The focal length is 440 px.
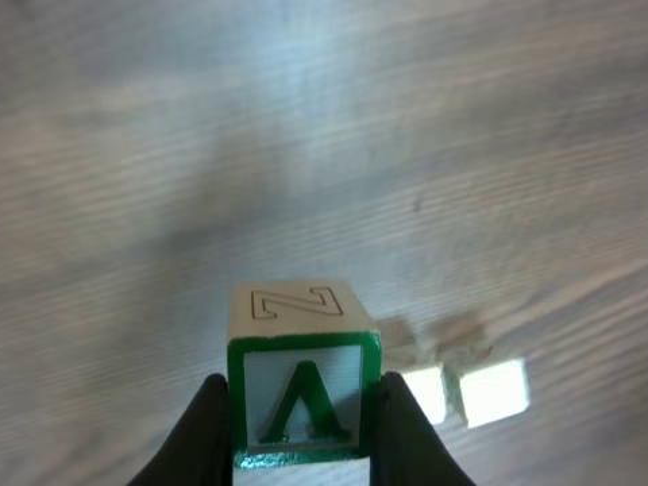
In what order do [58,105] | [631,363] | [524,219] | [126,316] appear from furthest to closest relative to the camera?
[631,363], [524,219], [126,316], [58,105]

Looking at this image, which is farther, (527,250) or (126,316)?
(527,250)

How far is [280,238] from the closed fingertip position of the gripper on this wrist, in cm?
12.9

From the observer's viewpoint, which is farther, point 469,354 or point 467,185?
point 469,354

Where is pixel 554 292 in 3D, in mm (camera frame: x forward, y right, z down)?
(249, 126, 27)

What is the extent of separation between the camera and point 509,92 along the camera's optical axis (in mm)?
219

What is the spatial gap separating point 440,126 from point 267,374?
172mm

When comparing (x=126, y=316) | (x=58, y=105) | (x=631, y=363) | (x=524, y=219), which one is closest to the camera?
(x=58, y=105)

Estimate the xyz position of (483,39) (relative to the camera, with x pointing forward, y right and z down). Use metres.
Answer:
(0.211, 0.075, -0.096)

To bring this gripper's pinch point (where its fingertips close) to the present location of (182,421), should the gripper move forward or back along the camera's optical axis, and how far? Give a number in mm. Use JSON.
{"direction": "back", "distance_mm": 25}

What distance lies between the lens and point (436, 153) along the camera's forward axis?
22.0 centimetres

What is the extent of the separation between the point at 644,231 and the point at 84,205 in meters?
0.292

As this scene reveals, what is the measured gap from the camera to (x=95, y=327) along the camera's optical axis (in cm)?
21.4

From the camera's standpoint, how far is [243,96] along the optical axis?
200 mm

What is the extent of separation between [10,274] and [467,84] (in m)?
0.239

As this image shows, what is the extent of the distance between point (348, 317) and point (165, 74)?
0.516 feet

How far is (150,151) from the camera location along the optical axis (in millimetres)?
199

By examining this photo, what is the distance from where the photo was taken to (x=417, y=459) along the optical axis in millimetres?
62

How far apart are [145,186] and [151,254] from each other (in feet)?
0.108

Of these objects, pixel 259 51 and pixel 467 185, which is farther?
pixel 467 185

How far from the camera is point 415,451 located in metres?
0.063

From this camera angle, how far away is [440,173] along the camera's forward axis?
0.223 meters

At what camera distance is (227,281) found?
0.717ft

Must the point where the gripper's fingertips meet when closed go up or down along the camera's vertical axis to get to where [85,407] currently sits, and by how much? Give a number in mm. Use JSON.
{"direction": "down", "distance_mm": 53}

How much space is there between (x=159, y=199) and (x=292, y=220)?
0.211 feet

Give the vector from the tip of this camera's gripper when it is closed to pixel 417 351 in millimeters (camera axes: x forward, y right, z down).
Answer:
(149, 58, 26)

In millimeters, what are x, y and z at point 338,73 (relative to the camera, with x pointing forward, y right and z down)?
(204, 6, -79)
